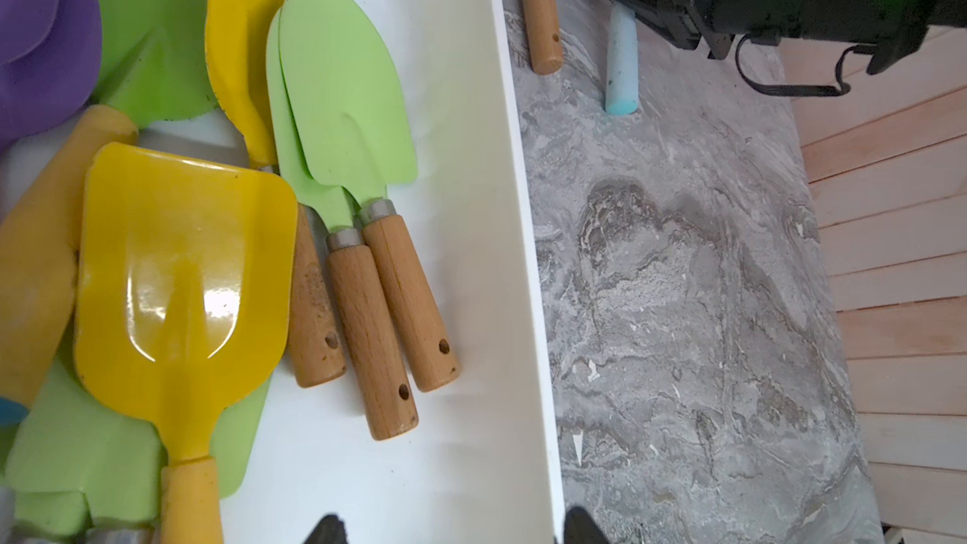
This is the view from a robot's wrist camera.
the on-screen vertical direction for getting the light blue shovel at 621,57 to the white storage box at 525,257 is down
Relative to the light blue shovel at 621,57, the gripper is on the left.
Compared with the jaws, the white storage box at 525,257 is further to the right in the image.
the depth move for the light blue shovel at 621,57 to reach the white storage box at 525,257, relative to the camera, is closer
